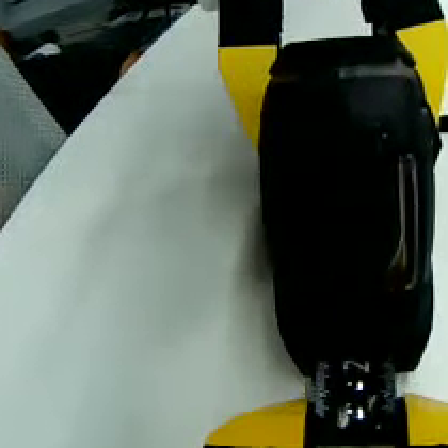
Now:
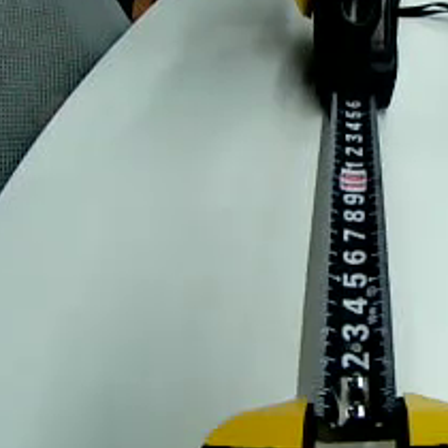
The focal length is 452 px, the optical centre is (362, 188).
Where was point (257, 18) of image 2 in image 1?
[219, 138]
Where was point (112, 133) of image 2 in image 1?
[12, 362]
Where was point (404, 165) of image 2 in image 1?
out of view
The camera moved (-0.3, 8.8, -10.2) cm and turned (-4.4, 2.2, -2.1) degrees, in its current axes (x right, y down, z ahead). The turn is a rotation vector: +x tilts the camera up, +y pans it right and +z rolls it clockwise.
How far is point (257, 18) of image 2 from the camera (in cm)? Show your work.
In image 1: (219, 138)
Lens distortion: too large to triangulate
Estimated depth: about 34.2 cm
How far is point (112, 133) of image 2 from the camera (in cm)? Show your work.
In image 1: (12, 362)
Lens distortion: too large to triangulate
Estimated depth: about 23.5 cm
